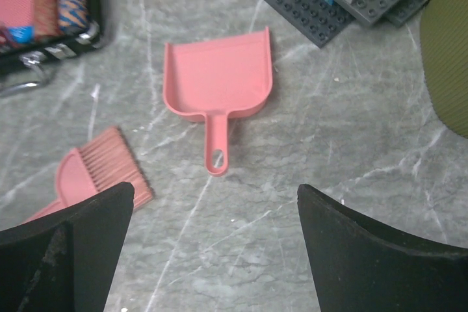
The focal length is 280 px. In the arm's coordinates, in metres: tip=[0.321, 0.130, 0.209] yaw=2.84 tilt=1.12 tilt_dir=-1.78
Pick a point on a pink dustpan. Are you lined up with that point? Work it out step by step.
Pink dustpan: at (218, 80)
Spot straight below the gripper: (252, 208)
Error right in the picture ~ -0.041 m
Error up in the picture ~ 0.170 m
Picture right, in the arm's axes = (cos(yaw), sin(yaw)) = (cos(2.84), sin(2.84)) = (-0.955, 0.297)
Picture up, in the arm's axes = (-sin(yaw), cos(yaw)) = (-0.297, -0.955)
Move = error right * picture right + error up * picture up = -0.041 * (-0.955, 0.297) + 0.170 * (-0.297, -0.955) = (-0.011, -0.175) m
New position = tip + move = (0.321, 0.130) + (-0.011, -0.175) = (0.310, -0.045) m
Length of the move = sqrt((-0.011)**2 + (-0.175)**2) = 0.175 m
Lined up (within 0.02 m)? 0.175 >= 0.02, so no
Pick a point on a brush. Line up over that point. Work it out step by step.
Brush: at (98, 166)
Spot straight below the gripper: (252, 208)
Error right in the picture ~ -0.206 m
Error up in the picture ~ 0.059 m
Picture right, in the arm's axes = (cos(yaw), sin(yaw)) = (cos(2.84), sin(2.84)) = (-0.955, 0.297)
Picture up, in the arm's axes = (-sin(yaw), cos(yaw)) = (-0.297, -0.955)
Move = error right * picture right + error up * picture up = -0.206 * (-0.955, 0.297) + 0.059 * (-0.297, -0.955) = (0.179, -0.118) m
New position = tip + move = (0.321, 0.130) + (0.179, -0.118) = (0.500, 0.012) m
Length of the move = sqrt(0.179**2 + (-0.118)**2) = 0.214 m
Lined up to begin with (within 0.02 m)? 0.214 >= 0.02, so no
